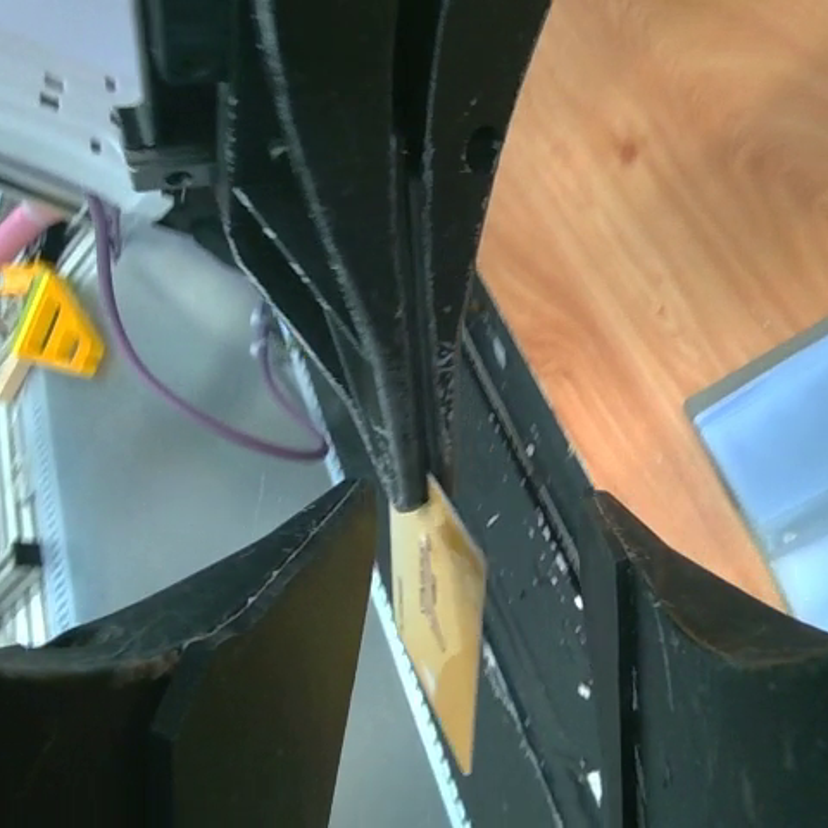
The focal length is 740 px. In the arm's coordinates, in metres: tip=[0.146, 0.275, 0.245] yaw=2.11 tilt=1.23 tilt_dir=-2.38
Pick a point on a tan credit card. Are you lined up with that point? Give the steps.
Tan credit card: pixel (437, 551)
Spot straight below the gripper: (764, 568)
Gap right in the picture ~ -0.021 m
Gap up in the picture ~ -0.008 m (measured parallel to the ground, though from here the point appears above the landing spot)
Picture right, in the arm's axes = (cos(yaw), sin(yaw)) = (cos(2.11), sin(2.11)) = (-0.513, 0.858)
Picture up, in the arm's axes = (-sin(yaw), cos(yaw)) = (-0.858, -0.513)
Move = gap right * picture right + gap up * picture up = -0.021 * (-0.513, 0.858) + (-0.008) * (-0.858, -0.513) = (0.018, -0.014) m
Goal = tip + move = (0.146, 0.275) + (0.018, -0.014) = (0.164, 0.261) m
Length of the move = sqrt(0.018**2 + (-0.014)**2) = 0.023 m
Lined up (within 0.02 m)? 0.023 >= 0.02, so no
